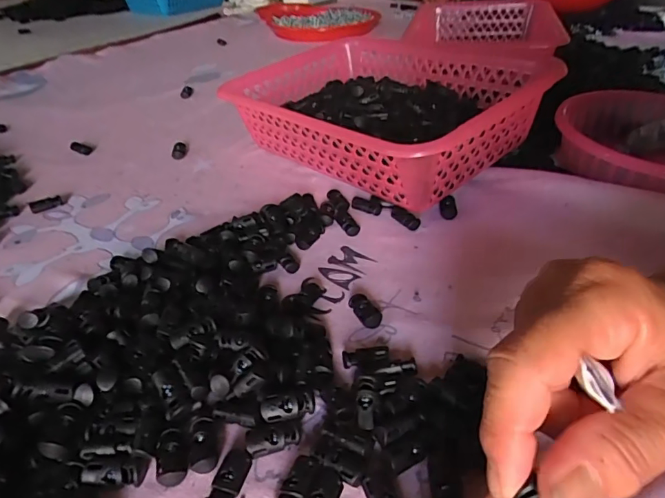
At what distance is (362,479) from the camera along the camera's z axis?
0.222 meters

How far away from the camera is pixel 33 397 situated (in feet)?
0.796

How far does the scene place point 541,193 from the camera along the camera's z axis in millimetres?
409

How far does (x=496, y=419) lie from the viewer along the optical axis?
155mm

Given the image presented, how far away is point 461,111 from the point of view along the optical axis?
0.465 metres

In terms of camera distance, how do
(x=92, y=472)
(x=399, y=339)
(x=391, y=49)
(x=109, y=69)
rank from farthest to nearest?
(x=109, y=69) > (x=391, y=49) > (x=399, y=339) > (x=92, y=472)

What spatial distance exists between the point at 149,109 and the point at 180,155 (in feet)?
0.569

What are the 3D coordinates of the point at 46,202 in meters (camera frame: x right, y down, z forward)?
(-0.271, -0.044, 0.449)

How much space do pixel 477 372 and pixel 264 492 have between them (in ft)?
0.430

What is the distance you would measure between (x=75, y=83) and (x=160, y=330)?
656 mm

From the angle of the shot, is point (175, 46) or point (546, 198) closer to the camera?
point (546, 198)

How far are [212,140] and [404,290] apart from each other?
0.343 metres

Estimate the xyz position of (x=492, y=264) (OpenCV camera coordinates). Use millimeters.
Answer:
(121, 12, 360)

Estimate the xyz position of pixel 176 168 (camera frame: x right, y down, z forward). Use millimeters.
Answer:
(-169, -87, 514)

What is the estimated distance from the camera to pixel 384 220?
0.415 meters

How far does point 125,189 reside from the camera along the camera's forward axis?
477 mm

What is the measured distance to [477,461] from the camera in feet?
0.758

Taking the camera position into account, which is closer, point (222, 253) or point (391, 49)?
point (222, 253)

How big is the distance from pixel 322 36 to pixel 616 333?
2.985 feet

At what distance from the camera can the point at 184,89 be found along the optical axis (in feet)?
2.307

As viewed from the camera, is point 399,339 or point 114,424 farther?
point 399,339

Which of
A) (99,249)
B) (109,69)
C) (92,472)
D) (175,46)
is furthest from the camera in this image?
(175,46)

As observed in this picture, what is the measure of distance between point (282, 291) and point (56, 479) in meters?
0.171
